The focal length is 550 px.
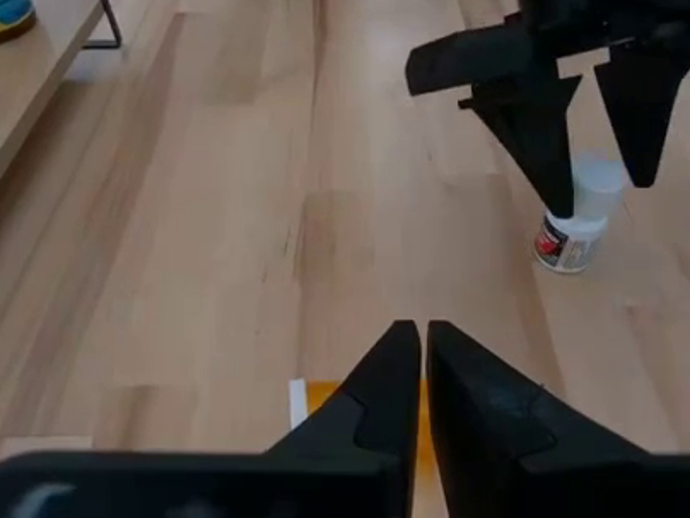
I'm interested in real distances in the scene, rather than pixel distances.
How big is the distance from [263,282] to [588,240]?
191mm

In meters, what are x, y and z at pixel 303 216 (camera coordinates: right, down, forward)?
(-0.027, -0.028, 0.368)

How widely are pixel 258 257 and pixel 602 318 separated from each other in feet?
0.685

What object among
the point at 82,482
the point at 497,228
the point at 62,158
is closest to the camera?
the point at 82,482

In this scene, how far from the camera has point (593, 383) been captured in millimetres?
288

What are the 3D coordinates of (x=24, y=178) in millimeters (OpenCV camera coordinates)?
(-219, -55, 391)

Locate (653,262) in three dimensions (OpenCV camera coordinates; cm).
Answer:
(19.8, 0.2, 34.2)

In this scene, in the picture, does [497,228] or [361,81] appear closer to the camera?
[497,228]

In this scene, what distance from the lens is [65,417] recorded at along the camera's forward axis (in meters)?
0.279

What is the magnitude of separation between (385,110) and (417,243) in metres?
0.145

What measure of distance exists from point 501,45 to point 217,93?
29.0 cm

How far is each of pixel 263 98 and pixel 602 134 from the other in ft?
0.897

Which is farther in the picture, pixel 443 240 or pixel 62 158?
pixel 62 158

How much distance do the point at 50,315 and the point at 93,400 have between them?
2.54 inches

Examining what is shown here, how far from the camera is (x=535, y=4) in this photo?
0.252 m

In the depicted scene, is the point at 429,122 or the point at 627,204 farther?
the point at 429,122

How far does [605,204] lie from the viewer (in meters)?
0.292

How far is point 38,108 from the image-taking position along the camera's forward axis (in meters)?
0.382

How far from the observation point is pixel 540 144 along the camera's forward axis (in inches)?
10.53

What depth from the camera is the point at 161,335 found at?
308mm

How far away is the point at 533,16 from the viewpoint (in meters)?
0.254

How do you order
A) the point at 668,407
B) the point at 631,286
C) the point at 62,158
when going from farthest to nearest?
1. the point at 62,158
2. the point at 631,286
3. the point at 668,407

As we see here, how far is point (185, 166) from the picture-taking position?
1.311ft
